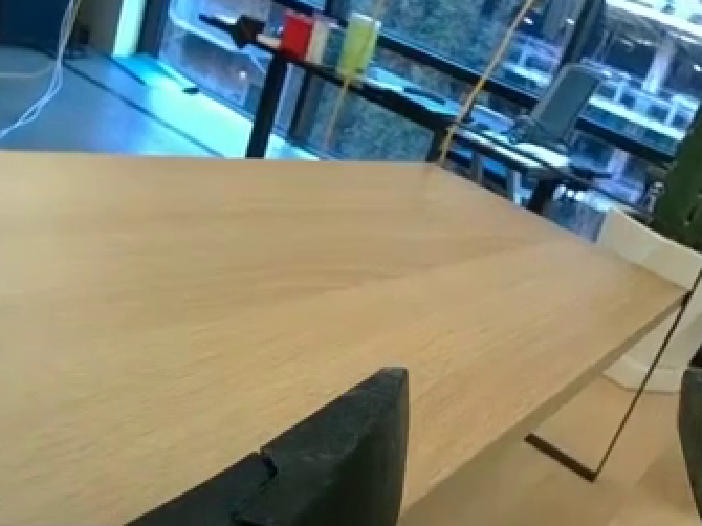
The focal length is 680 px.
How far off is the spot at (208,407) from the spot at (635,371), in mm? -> approx 515mm
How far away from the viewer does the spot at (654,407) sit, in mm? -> Maybe 571mm.
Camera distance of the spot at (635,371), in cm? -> 58.5cm or so.
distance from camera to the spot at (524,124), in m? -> Around 2.726m.
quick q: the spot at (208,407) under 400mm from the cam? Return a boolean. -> true
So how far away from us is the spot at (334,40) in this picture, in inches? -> It's about 90.8in away.
